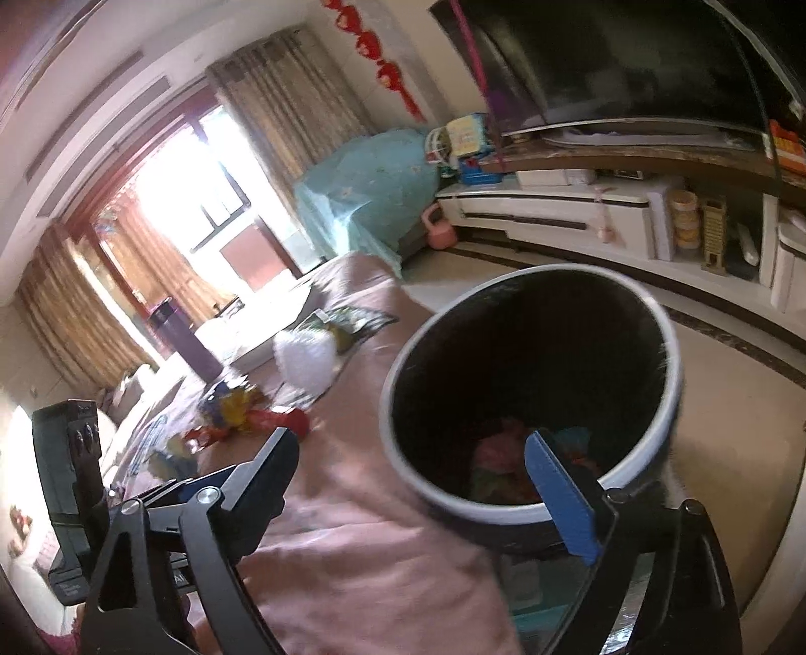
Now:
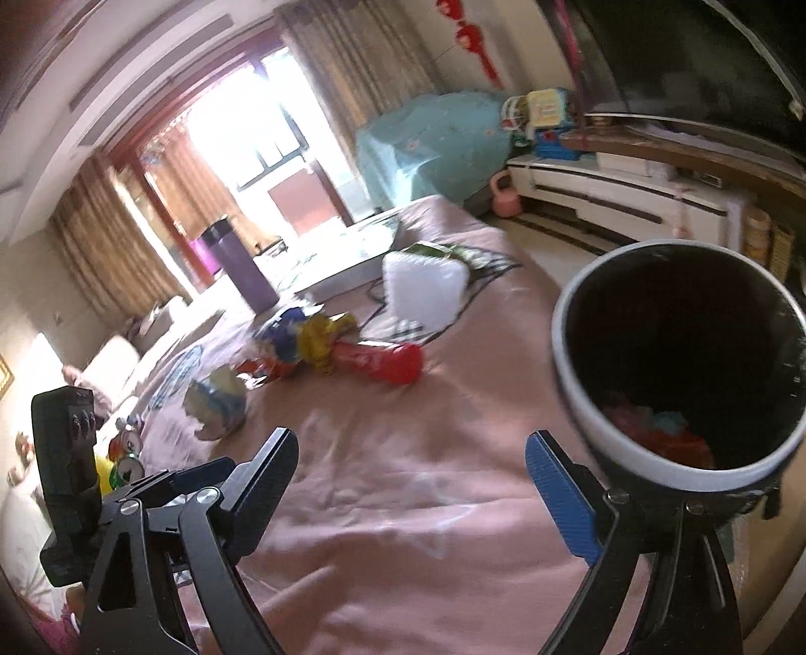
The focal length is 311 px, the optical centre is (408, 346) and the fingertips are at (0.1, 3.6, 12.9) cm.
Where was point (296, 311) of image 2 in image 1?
[223, 385]
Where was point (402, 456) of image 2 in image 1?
[292, 496]
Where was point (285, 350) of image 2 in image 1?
[219, 419]
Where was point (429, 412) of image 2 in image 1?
[309, 460]
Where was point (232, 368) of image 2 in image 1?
[182, 436]
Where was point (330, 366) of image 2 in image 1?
[250, 428]
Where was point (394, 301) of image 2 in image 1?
[285, 373]
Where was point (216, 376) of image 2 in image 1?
[172, 444]
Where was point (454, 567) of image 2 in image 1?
[315, 574]
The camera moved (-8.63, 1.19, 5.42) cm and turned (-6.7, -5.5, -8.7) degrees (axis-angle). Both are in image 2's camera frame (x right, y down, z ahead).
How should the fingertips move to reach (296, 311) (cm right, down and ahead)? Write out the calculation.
Match in image 1: (223, 385)
Lens distortion: too large to triangulate
Depth: about 32.0 cm
Right of the camera: about -12.2 cm
Down from the camera: about -3.8 cm
Offset = (right, down, depth) - fingertips = (-12.2, -3.8, 32.0) - (0.1, 3.6, 12.9) = (-12.3, -7.4, 19.1) cm
Between the fingers? no
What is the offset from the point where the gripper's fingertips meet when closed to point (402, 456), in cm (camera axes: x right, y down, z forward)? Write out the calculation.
Match in image 1: (292, 496)
Lens distortion: too large to triangulate
Depth: about 18.9 cm
Right of the camera: about -0.4 cm
Down from the camera: about 7.0 cm
Offset = (right, down, depth) - fingertips = (-0.4, 7.0, 18.9) - (0.1, 3.6, 12.9) = (-0.5, 3.4, 6.0) cm
Between the fingers? no
